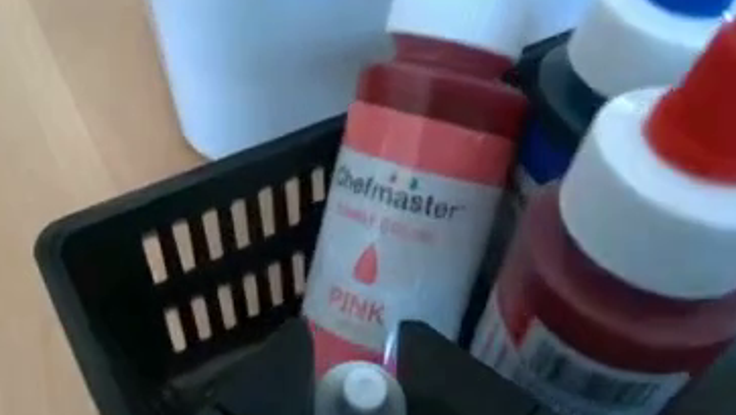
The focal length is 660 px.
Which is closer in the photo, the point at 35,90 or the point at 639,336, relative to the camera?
the point at 639,336

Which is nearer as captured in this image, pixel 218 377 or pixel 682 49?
pixel 682 49

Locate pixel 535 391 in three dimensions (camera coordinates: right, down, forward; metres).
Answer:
(0.027, 0.030, 0.111)

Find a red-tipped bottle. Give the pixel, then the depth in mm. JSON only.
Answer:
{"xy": [686, 222], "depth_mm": 86}

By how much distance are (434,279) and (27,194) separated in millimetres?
140

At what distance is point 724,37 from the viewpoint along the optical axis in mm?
81

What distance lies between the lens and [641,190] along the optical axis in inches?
3.49

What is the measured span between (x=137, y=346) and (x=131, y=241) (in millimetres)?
28

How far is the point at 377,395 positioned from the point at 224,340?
8.1cm

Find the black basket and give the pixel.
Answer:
(159, 263)

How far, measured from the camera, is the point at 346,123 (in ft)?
0.450

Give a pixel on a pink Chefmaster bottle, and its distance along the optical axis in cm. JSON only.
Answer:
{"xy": [411, 204], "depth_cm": 12.5}

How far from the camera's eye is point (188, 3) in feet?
0.536

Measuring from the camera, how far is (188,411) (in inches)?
6.07

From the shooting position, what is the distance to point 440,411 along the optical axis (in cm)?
7.9

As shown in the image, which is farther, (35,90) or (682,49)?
(35,90)

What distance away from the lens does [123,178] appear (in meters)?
0.207

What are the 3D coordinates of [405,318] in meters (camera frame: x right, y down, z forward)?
(0.007, 0.021, 0.128)

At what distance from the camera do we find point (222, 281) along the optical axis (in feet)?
0.486
